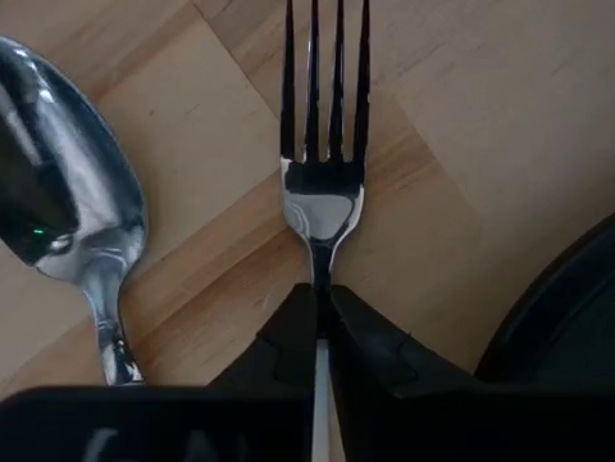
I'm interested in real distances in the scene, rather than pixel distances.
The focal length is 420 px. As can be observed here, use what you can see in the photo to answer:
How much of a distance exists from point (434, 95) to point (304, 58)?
3.1 cm

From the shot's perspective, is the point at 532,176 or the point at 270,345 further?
the point at 532,176

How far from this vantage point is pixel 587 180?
98mm

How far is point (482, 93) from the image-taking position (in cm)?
9.6

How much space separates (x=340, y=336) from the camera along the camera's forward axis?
8.3 centimetres

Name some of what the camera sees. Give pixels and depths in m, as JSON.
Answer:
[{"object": "spoon", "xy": [41, 154], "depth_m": 0.084}, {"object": "silver fork", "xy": [322, 193], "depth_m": 0.096}]

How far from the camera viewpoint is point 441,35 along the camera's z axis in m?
0.095

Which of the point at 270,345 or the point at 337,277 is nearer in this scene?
the point at 270,345

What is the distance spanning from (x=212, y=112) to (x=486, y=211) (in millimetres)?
69

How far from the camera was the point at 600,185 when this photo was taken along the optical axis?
99 mm

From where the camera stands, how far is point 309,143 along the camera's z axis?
0.096m

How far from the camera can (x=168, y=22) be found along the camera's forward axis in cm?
9.5

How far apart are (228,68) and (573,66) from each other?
0.078 metres

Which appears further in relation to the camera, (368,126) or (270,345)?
(368,126)

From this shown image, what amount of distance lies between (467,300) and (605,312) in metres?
0.032

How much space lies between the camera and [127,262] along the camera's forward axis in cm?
9.6

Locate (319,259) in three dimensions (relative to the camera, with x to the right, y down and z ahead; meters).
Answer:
(0.003, 0.007, 0.098)

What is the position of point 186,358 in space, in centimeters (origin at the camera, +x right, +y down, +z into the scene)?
(-3.2, 3.4, 10.9)
